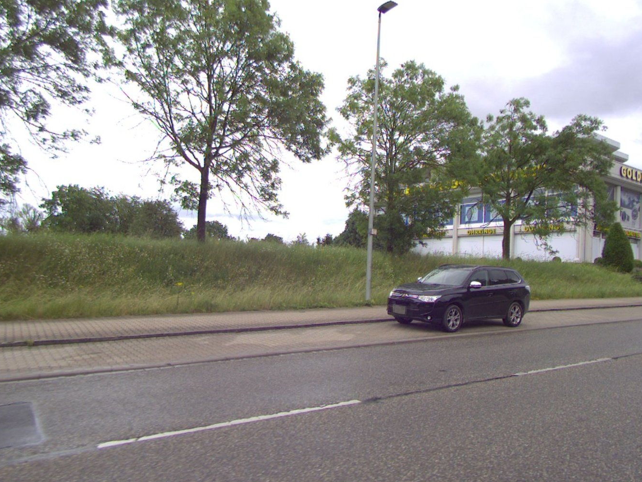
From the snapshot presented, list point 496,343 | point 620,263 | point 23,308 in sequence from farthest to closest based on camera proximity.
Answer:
point 620,263 > point 23,308 > point 496,343

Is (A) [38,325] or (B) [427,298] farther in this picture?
(B) [427,298]

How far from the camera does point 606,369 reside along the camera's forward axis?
7.69 metres

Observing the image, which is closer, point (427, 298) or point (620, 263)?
point (427, 298)

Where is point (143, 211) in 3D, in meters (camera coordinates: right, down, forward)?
(-24.71, -3.97, 64.05)

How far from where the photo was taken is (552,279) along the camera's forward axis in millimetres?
25543

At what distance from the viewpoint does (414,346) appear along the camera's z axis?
976 cm

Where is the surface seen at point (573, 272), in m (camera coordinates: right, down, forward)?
(16.20, 2.00, 32.33)

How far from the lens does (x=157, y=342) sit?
9075mm

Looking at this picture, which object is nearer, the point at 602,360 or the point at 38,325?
the point at 602,360

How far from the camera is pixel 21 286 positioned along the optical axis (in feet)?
43.0

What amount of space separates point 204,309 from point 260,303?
6.42 feet

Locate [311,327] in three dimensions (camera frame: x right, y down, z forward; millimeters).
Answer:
(-246, 2044, 11599)

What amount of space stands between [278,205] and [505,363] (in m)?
13.1

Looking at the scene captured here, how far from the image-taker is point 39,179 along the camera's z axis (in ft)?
50.6

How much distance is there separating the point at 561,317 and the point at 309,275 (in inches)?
353

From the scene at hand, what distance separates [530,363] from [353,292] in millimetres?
9600

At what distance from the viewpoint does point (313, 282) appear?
16.1 m

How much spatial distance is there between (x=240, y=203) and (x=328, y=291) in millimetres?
6719

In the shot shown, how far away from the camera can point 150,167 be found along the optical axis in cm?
2155

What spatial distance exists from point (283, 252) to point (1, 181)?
10884 mm

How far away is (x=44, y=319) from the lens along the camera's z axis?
423 inches

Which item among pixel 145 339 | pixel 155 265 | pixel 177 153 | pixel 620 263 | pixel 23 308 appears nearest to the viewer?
pixel 145 339
